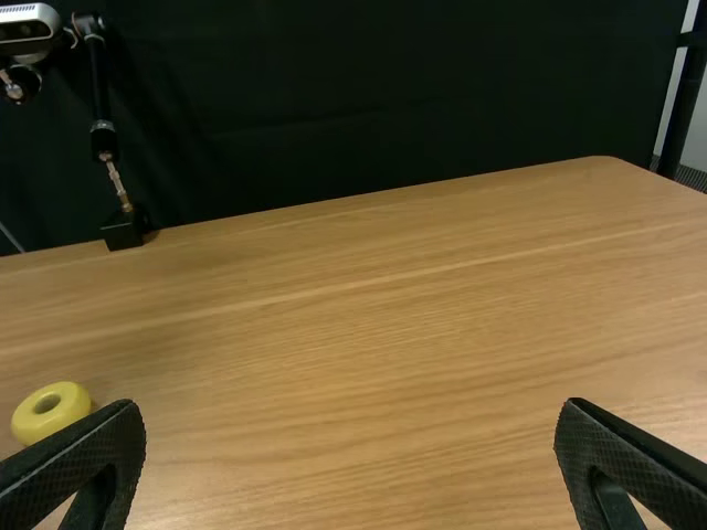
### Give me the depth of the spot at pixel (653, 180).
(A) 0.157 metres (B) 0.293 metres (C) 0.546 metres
(C)

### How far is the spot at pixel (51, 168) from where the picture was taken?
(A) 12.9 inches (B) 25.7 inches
(B)

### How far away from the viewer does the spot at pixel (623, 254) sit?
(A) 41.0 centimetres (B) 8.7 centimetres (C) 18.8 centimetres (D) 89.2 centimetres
(A)

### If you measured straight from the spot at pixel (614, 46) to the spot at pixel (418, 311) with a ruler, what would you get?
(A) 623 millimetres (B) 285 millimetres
(A)

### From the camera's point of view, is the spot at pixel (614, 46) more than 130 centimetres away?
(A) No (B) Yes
(A)

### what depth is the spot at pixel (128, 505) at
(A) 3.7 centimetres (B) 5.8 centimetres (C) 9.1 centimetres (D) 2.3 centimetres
(C)

